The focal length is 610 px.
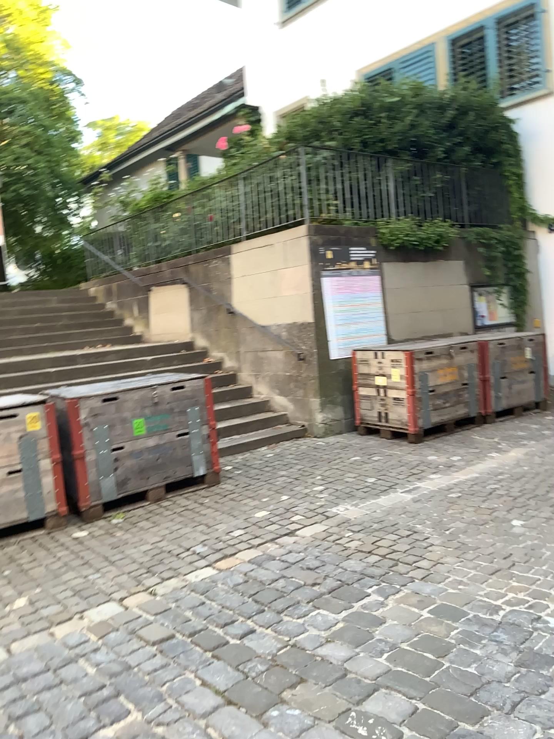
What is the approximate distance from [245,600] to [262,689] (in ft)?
2.61

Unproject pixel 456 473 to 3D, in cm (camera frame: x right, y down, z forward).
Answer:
(143, 89, 488)

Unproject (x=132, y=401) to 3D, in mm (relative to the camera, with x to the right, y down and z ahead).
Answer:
(-1136, 317, 4879)

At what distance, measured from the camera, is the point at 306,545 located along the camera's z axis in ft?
12.2

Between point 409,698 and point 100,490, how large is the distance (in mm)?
3194

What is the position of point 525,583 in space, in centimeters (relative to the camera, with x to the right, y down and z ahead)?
(116, 103, 284)

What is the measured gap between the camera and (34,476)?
4406 mm

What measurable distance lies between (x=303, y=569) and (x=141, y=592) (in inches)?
34.9

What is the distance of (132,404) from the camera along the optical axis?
16.0 ft

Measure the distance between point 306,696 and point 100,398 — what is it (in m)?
3.09

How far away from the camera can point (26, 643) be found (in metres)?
2.91

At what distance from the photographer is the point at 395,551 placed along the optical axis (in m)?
3.47

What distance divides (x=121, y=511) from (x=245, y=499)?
972mm

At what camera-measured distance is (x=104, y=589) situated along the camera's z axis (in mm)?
3443

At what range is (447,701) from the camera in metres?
2.07

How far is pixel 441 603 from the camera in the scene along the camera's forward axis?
2.76 meters

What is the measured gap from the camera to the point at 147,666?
8.38 ft
